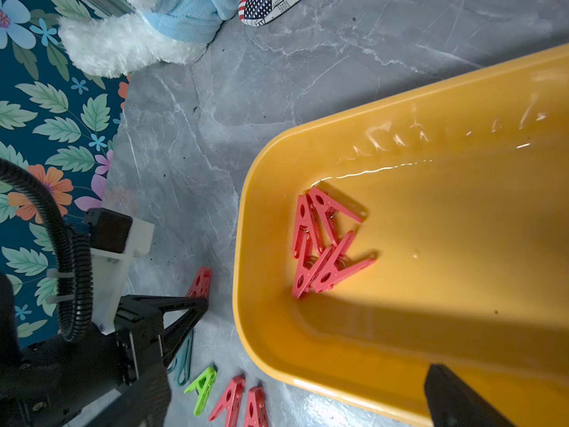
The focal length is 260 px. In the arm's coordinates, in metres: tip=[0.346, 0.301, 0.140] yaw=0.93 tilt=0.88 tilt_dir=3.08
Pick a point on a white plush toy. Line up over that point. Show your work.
White plush toy: pixel (168, 31)
Going straight down, the gripper lands at: (383, 339)
Gap right in the picture ≈ -0.225 m
Gap up in the picture ≈ 0.334 m
Picture right, in the arm's axes = (cos(yaw), sin(yaw)) = (cos(0.93), sin(0.93)) = (0.598, 0.802)
Picture up, in the arm's axes = (-sin(yaw), cos(yaw)) = (-0.802, 0.598)
Move = gap right × picture right + gap up × picture up = -0.225 × (0.598, 0.802) + 0.334 × (-0.802, 0.598) = (-0.402, 0.019) m
New position = tip + move = (0.346, 0.301) + (-0.402, 0.019) = (-0.056, 0.320) m
Distance to move = √((-0.402)² + 0.019²) = 0.402 m
Lined up before the move (within 0.02 m)? 0.402 ≥ 0.02, so no
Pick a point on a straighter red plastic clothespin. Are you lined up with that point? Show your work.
Straighter red plastic clothespin: pixel (327, 206)
Going straight down, the gripper lands at: (383, 339)
Gap right in the picture ≈ -0.036 m
Gap up in the picture ≈ 0.099 m
Picture right, in the arm's axes = (cos(yaw), sin(yaw)) = (cos(0.93), sin(0.93)) = (0.598, 0.802)
Picture up, in the arm's axes = (-sin(yaw), cos(yaw)) = (-0.802, 0.598)
Move = gap right × picture right + gap up × picture up = -0.036 × (0.598, 0.802) + 0.099 × (-0.802, 0.598) = (-0.101, 0.030) m
New position = tip + move = (0.346, 0.301) + (-0.101, 0.030) = (0.245, 0.331) m
Distance to move = √((-0.101)² + 0.030²) = 0.105 m
Lined up (within 0.02 m)? 0.105 ≥ 0.02, so no
